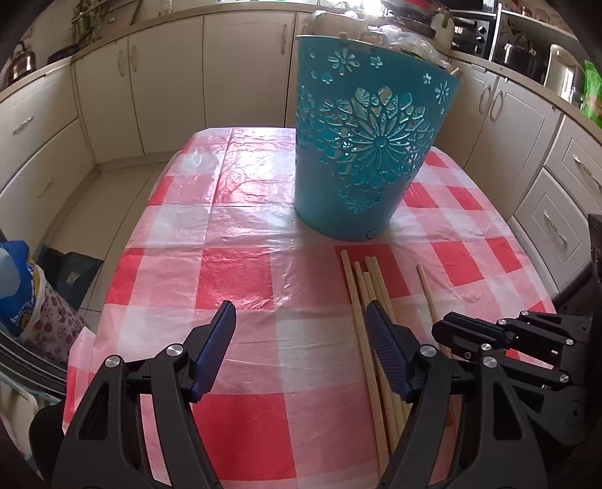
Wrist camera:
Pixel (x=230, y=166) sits 10.4 inches from the camera.
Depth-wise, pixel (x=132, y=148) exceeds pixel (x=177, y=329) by 30.3 inches.
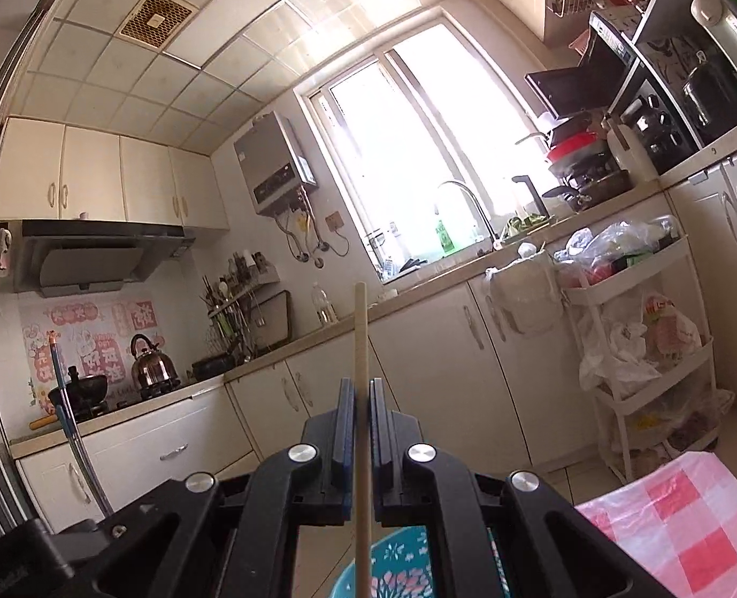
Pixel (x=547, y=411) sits 34.4 inches from the camera.
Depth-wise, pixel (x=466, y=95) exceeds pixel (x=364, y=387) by 53.6 inches.
